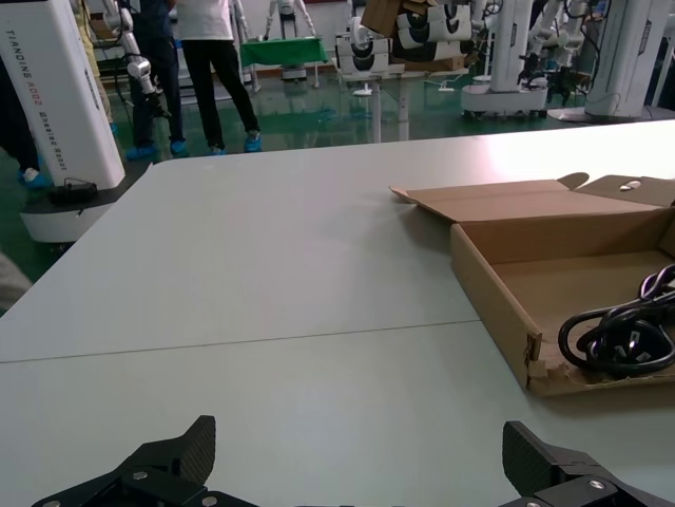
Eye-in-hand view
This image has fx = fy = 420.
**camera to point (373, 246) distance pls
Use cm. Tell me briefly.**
In this image, the depth of point (373, 246) is roughly 50.9 centimetres.

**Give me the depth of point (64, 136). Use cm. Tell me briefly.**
The distance between the lens and point (64, 136) is 178.7 centimetres.

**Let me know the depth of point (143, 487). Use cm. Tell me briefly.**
In this image, the depth of point (143, 487) is roughly 10.3 centimetres.

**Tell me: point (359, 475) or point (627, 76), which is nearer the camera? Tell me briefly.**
Looking at point (359, 475) and point (627, 76), the camera sits closer to point (359, 475).

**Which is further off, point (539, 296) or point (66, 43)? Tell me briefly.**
Ranking point (539, 296) and point (66, 43) by depth, the farther comes out as point (66, 43).

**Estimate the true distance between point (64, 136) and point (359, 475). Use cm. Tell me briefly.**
Taking depth into account, point (64, 136) and point (359, 475) are 204.1 centimetres apart.

